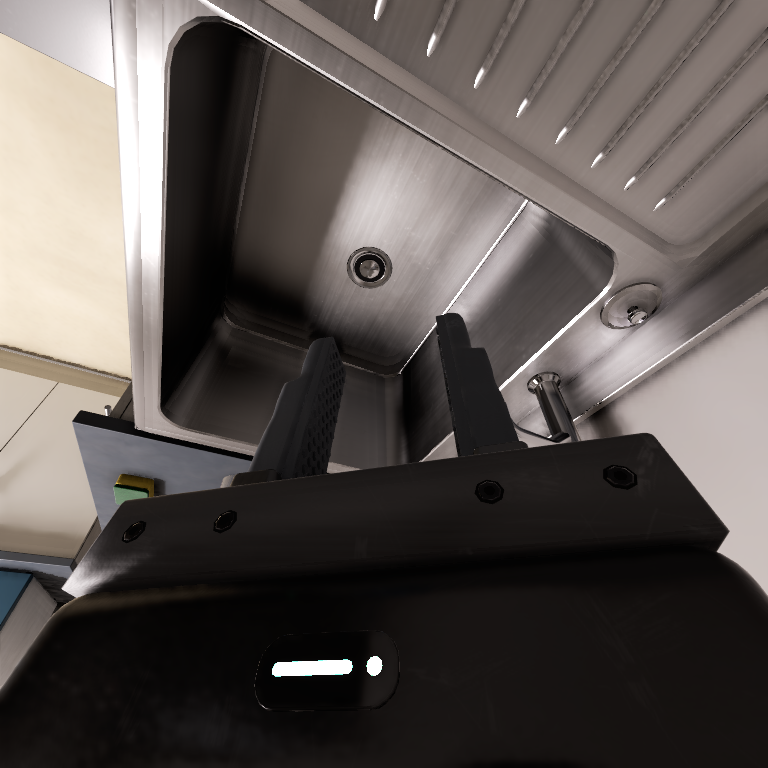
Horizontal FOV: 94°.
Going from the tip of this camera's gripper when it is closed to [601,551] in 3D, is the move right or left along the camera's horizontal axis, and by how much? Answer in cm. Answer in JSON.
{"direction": "right", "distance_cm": 3.0}

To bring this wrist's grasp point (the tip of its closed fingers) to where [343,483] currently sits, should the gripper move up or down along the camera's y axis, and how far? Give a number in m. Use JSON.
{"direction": "down", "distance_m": 0.036}

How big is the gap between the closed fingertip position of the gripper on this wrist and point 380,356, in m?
0.738

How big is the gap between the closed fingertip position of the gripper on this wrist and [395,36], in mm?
273

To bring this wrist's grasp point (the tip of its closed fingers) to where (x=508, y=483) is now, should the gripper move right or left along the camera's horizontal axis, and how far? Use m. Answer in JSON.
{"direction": "right", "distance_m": 0.020}

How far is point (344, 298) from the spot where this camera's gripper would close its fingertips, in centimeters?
63.9

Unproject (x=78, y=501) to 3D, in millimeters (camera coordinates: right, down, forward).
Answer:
(-1207, 464, 1400)

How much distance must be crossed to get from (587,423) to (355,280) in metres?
0.495

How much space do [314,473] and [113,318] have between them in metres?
1.893

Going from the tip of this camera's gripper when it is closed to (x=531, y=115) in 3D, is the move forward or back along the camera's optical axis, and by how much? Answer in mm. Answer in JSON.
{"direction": "forward", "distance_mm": 152}

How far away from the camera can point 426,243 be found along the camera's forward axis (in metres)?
0.674

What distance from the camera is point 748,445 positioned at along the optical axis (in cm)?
34.4

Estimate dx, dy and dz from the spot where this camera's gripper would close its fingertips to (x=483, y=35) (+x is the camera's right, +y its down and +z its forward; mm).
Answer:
(74, -248, 115)

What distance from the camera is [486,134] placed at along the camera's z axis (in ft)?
1.022

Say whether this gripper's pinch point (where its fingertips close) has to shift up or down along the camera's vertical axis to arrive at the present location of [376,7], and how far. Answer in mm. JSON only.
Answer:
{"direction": "up", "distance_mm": 257}

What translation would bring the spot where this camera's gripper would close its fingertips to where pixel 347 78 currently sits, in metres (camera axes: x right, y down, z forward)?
(-0.031, -0.227, 0.129)

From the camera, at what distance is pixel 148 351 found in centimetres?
49.7

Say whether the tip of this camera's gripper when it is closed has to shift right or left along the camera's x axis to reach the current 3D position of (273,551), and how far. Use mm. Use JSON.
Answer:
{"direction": "left", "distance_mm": 21}

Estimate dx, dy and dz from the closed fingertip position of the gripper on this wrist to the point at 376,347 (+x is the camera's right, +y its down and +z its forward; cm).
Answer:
(-2.0, -7.3, 71.4)

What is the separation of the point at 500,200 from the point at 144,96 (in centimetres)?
52.3
